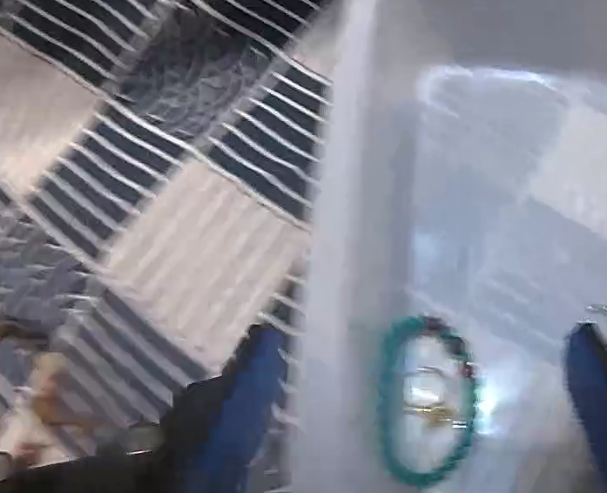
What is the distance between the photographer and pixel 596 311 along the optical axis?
0.694 feet

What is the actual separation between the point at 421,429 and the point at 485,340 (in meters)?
0.047

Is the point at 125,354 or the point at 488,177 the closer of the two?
the point at 125,354

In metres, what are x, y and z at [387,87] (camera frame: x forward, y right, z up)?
(0.226, 0.035, 0.069)

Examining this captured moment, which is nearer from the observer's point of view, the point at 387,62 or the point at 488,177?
the point at 387,62

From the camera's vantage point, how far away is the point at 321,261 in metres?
0.164

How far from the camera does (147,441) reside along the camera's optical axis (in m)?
0.084

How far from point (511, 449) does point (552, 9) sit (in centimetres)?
21.8

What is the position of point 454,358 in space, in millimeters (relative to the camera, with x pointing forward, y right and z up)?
(212, 60, -47)

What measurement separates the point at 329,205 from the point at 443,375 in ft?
0.291

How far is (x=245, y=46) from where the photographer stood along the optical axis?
0.274 metres

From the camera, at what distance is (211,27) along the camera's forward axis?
0.852 feet

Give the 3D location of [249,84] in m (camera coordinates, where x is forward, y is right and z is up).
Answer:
(0.279, -0.031, 0.086)

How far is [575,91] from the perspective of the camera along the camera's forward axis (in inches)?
10.46

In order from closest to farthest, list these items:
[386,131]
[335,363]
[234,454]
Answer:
[234,454], [335,363], [386,131]

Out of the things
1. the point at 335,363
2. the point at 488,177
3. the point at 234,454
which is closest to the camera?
the point at 234,454

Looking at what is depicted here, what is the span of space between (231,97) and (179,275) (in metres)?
0.100

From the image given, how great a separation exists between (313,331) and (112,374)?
112mm

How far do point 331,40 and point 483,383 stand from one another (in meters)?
0.193

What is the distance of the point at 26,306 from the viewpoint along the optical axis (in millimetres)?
236

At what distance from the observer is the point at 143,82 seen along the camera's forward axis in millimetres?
276

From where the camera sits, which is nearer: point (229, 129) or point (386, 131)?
point (386, 131)

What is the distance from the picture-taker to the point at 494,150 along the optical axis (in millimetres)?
255
